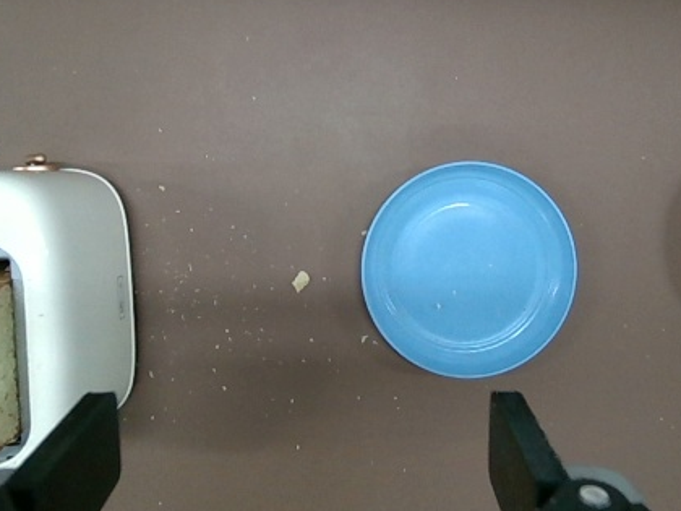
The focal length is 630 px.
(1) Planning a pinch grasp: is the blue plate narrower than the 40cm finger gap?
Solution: yes
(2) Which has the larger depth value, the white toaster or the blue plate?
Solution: the blue plate
